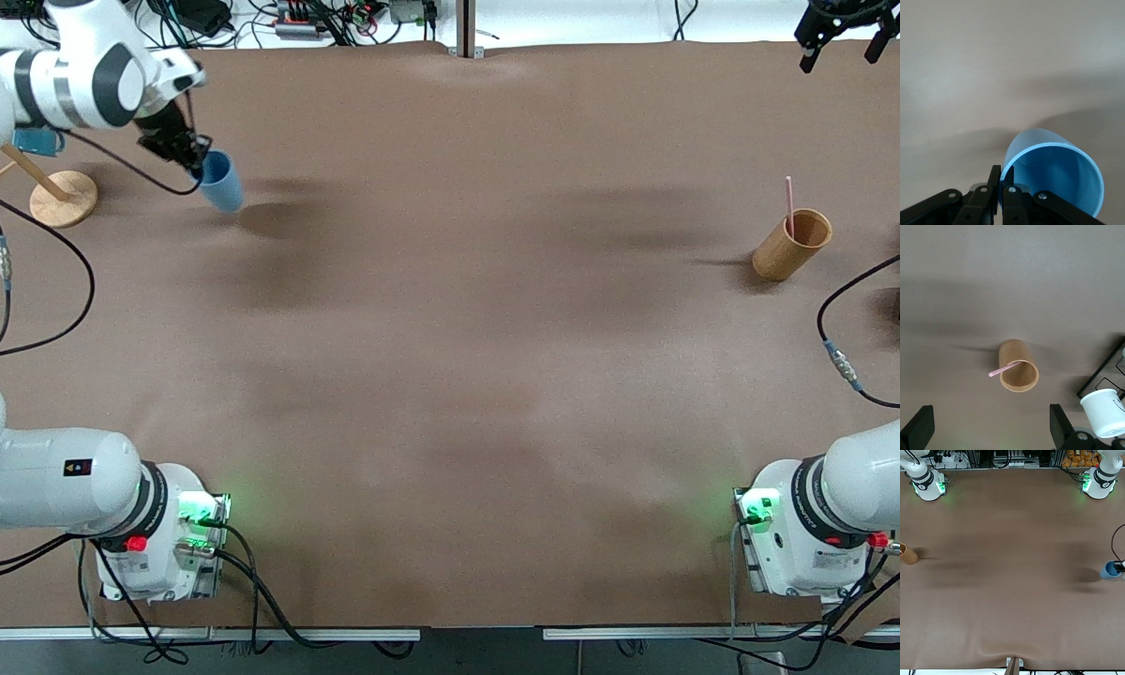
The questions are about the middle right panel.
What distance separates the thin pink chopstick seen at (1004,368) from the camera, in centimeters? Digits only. 40.1
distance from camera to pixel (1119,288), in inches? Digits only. 19.9
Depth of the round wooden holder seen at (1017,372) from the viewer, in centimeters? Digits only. 49.6
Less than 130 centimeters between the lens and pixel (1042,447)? Yes
